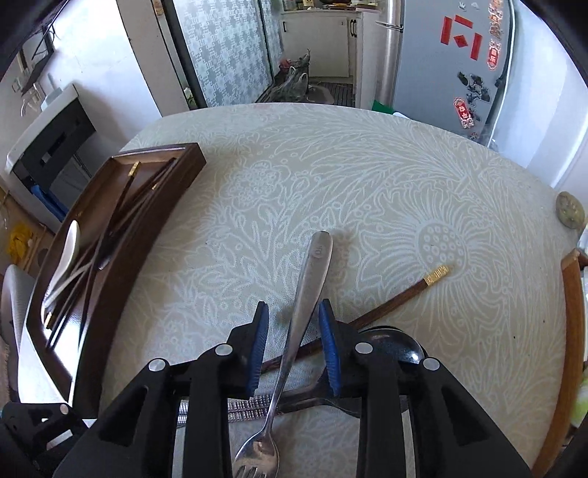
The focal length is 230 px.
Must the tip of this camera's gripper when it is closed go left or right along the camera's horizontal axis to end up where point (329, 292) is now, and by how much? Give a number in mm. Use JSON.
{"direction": "right", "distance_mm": 21}

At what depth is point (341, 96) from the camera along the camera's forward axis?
1.42 m

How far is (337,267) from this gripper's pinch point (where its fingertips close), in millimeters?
40

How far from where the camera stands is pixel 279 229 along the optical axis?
0.16 meters

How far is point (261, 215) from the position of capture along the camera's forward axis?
17.2cm

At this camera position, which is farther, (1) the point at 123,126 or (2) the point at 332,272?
(1) the point at 123,126

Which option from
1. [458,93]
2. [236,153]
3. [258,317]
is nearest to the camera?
[258,317]

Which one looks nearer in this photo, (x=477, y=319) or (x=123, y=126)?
(x=477, y=319)

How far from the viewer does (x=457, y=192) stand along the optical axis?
0.546 ft

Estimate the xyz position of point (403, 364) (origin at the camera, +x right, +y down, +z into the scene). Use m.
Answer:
(0.044, 0.046, 0.074)

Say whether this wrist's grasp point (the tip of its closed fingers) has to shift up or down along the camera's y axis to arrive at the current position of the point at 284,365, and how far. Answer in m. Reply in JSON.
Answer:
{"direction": "down", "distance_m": 0.027}

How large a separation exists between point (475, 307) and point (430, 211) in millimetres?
85

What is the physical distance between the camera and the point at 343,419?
9.7cm

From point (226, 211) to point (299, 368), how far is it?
131 millimetres

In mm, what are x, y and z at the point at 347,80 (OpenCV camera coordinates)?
(470, -1465, 1538)

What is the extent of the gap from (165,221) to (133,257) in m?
0.05

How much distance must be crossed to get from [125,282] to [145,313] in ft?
0.10

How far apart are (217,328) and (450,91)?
0.83 m

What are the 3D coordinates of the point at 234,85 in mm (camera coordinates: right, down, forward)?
(-304, -836, 912)

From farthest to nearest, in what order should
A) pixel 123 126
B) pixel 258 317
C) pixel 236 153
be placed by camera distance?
pixel 123 126
pixel 236 153
pixel 258 317

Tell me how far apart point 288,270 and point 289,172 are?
94 mm

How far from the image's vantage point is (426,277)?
13.3 centimetres

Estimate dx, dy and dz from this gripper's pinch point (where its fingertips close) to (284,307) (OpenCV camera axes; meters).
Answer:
(-0.006, 0.000, 0.006)

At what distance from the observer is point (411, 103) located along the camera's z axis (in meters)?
0.54

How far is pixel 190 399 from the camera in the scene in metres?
0.05

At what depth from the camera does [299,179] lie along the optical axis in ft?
0.62

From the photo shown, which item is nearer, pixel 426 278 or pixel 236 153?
pixel 426 278
